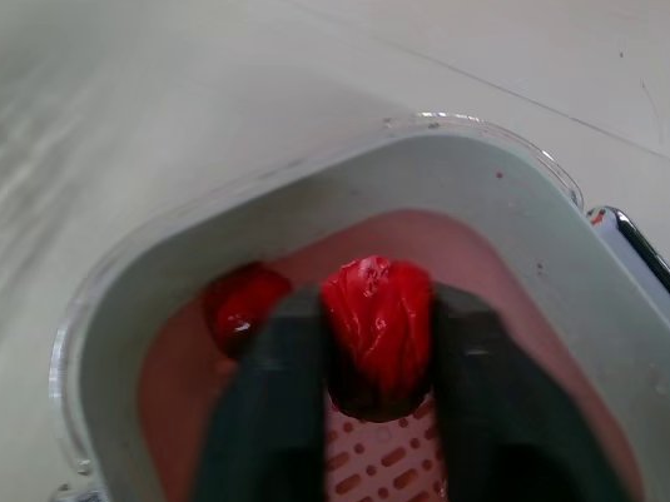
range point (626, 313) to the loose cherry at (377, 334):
9.3 cm
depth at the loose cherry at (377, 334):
7.7 cm
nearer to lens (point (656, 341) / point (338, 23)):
point (656, 341)
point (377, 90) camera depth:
24.5 cm
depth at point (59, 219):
20.3 cm
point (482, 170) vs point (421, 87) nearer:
point (482, 170)
